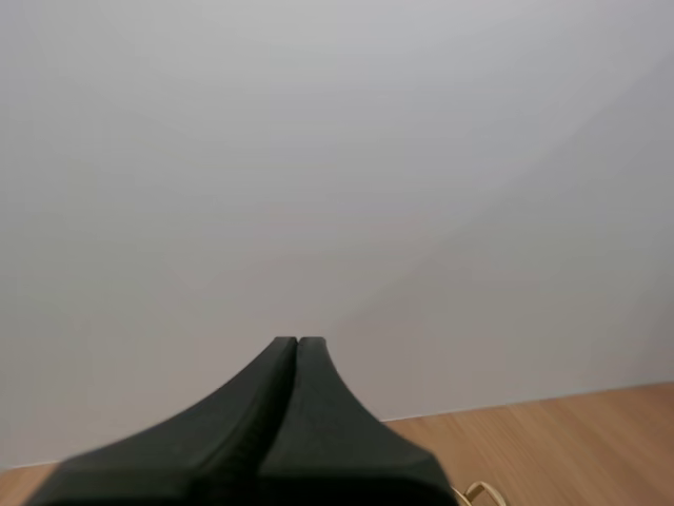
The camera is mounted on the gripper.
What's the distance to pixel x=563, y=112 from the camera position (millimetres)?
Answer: ~482 millimetres
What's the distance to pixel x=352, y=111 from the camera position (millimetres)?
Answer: ~440 millimetres
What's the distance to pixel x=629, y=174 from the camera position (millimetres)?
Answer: ~520 millimetres
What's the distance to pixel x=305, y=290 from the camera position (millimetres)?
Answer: ~492 millimetres
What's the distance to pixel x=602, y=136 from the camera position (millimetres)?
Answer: ~499 millimetres
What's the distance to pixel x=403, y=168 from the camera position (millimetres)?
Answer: ~468 millimetres
